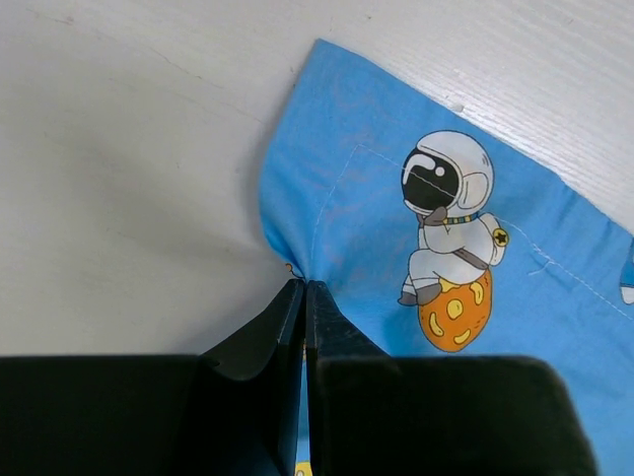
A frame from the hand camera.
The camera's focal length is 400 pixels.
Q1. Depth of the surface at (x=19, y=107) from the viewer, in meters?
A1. The depth is 0.141 metres.

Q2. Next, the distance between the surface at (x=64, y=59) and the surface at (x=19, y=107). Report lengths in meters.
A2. Estimated: 0.024 metres.

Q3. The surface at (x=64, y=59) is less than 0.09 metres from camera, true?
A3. no

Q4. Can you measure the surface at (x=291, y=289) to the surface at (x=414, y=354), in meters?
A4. ~0.066 metres

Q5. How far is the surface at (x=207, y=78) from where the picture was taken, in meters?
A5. Looks like 0.142 metres.

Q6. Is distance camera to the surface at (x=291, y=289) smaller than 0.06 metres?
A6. no

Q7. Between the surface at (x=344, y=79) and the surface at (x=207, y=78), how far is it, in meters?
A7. 0.049 metres

